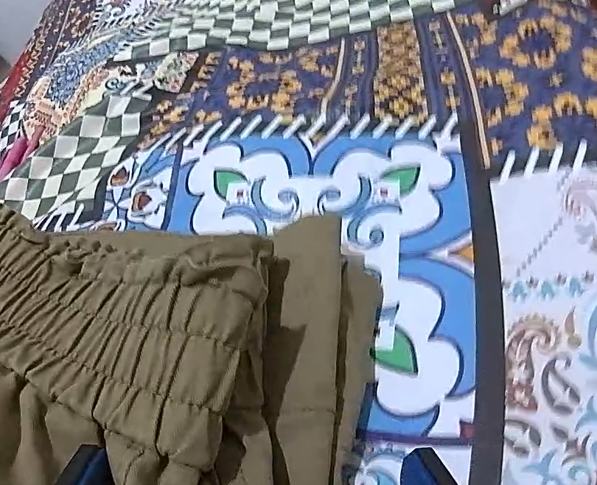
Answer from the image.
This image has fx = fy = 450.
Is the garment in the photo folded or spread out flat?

The garment is folded.

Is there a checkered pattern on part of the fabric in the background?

Yes, a green and white one.

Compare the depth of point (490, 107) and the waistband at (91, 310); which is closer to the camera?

waistband at (91, 310)

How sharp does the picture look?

Slightly soft and grainy

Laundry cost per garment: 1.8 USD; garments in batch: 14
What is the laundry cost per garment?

1.8 USD

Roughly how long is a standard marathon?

A standard marathon is about 42.2 kilometres long.

